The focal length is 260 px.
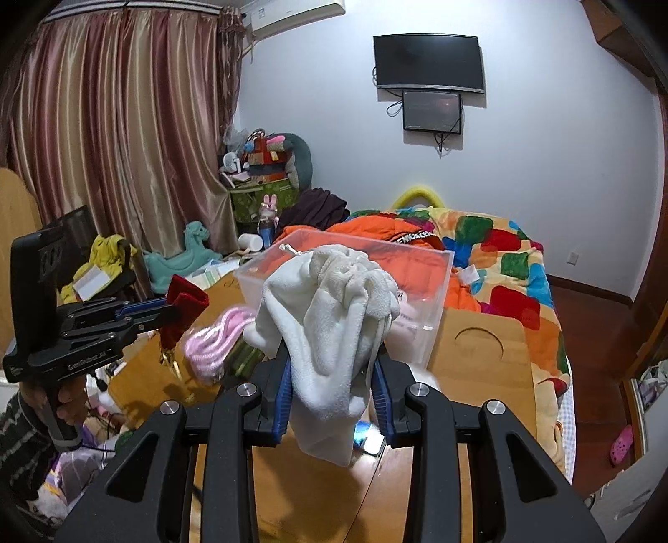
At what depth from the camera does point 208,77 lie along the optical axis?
144.7 cm

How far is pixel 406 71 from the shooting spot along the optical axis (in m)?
1.215

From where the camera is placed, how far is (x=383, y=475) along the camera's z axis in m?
0.160

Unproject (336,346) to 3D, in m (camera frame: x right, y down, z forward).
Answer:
(0.003, 0.027, 0.098)

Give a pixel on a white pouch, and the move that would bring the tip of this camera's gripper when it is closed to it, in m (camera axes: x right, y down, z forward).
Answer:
(334, 318), offset (0.001, -0.021, -0.027)

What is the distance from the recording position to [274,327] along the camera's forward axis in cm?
11.6

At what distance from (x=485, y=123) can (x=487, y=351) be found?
164.9 centimetres

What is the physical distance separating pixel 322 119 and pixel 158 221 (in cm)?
144.3

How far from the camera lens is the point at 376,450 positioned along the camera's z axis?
18.0cm

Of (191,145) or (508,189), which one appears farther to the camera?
(191,145)

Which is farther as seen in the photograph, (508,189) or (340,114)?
(340,114)

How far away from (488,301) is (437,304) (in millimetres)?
445

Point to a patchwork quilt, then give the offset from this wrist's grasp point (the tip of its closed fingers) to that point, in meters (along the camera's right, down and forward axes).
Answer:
(501, 251), offset (0.543, -0.120, 0.551)

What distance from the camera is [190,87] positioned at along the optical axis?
4.356 feet

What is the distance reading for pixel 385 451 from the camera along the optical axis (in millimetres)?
180

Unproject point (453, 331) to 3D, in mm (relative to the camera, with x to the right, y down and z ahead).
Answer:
(157, 67, 294)

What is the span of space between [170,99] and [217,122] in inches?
19.93

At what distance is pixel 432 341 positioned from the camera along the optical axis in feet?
0.686

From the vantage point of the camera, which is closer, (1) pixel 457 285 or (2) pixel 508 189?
(1) pixel 457 285
